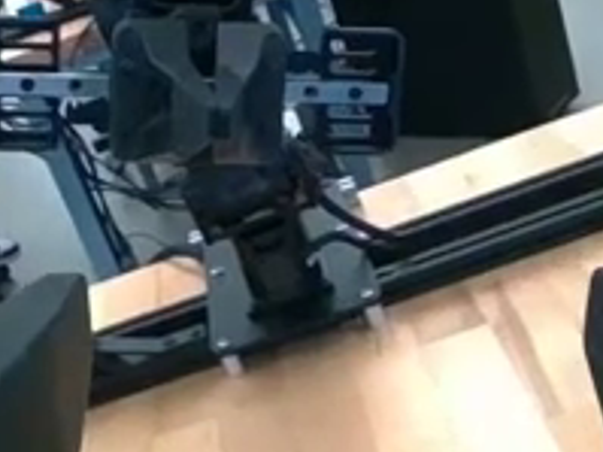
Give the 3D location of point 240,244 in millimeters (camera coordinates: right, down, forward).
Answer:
(-43, 12, 696)

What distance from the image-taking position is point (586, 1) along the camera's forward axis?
346.6 centimetres

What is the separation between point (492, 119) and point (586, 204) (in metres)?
1.977

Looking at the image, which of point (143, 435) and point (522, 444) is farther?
point (143, 435)

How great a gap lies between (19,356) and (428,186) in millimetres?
762

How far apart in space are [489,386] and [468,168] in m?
0.277

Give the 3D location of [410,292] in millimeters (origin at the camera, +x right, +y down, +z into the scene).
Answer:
(77, 46, 707)

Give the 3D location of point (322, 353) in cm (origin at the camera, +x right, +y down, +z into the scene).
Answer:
(1.4, 8.6, 68.4)

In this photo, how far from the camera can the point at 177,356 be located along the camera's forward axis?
2.323 ft

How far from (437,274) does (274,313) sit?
119mm

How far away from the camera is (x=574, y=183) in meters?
0.739

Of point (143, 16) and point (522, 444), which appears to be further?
point (522, 444)

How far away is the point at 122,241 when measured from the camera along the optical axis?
212.2 cm

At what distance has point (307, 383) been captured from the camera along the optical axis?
0.658 m

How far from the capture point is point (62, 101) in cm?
45.3

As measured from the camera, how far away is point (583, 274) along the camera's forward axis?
66.6cm

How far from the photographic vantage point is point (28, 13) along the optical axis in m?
0.441

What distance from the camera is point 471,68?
2.601 m

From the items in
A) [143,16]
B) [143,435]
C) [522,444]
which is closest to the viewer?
[143,16]

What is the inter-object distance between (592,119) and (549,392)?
33.7 centimetres

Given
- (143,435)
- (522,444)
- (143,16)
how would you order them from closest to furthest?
1. (143,16)
2. (522,444)
3. (143,435)
